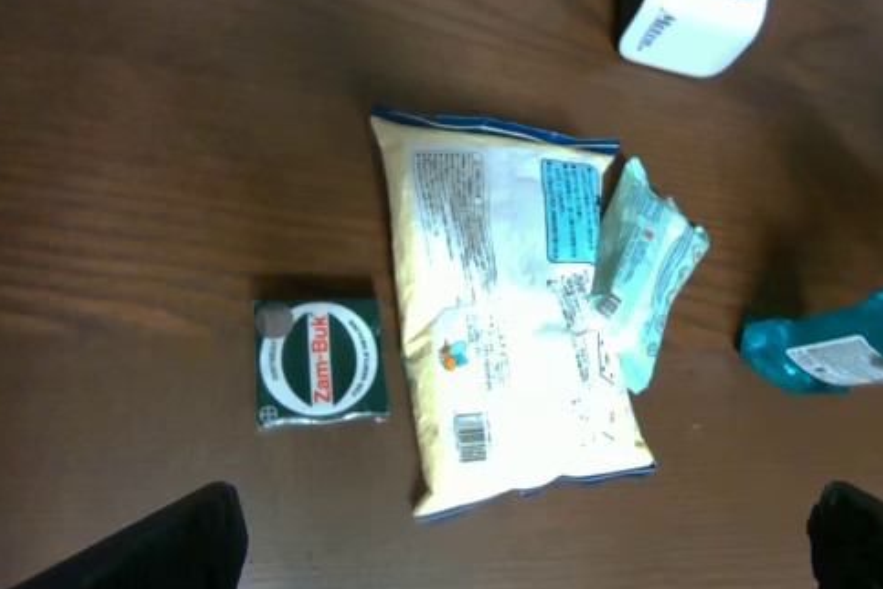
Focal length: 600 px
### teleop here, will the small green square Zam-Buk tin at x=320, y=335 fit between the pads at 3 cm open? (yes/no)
No

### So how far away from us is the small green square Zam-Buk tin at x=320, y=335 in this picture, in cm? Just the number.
29.4

